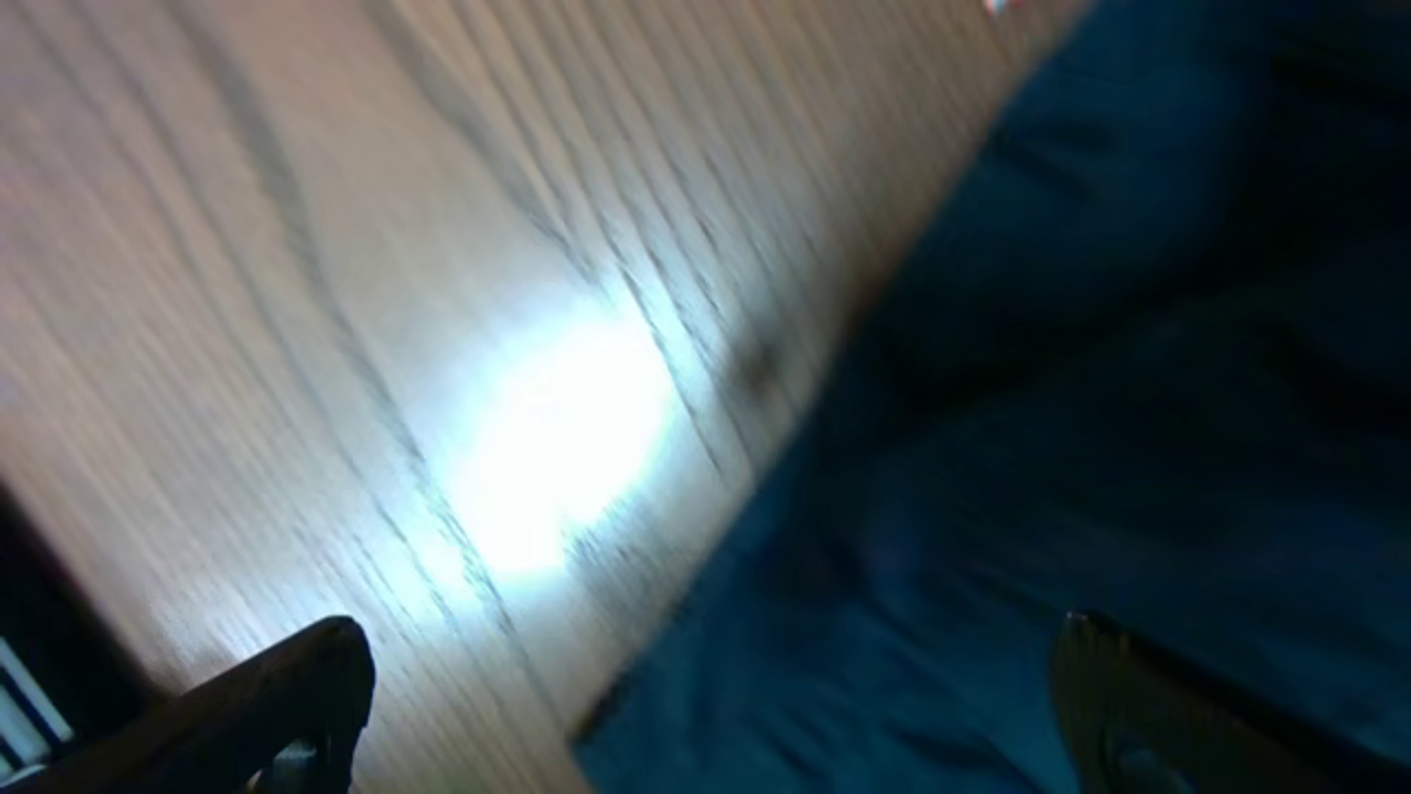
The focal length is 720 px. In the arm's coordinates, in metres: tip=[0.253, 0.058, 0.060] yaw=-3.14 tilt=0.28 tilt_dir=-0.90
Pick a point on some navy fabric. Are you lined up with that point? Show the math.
Navy fabric: at (1105, 437)
Where the gripper would land: (764, 469)
Error right in the picture ~ 0.072 m
Error up in the picture ~ 0.013 m
Picture right, in the arm's axes = (cos(yaw), sin(yaw)) = (cos(-3.14), sin(-3.14)) = (-1.000, -0.002)
Picture up, in the arm's axes = (-sin(yaw), cos(yaw)) = (0.002, -1.000)
Move = error right * picture right + error up * picture up = 0.072 * (-1.000, -0.002) + 0.013 * (0.002, -1.000) = (-0.072, -0.013) m
Target = tip + move = (0.253, 0.058) + (-0.072, -0.013) = (0.181, 0.045) m
Distance to move = sqrt((-0.072)**2 + (-0.013)**2) = 0.073 m
Lined up (within 0.02 m)? 0.073 >= 0.02, so no
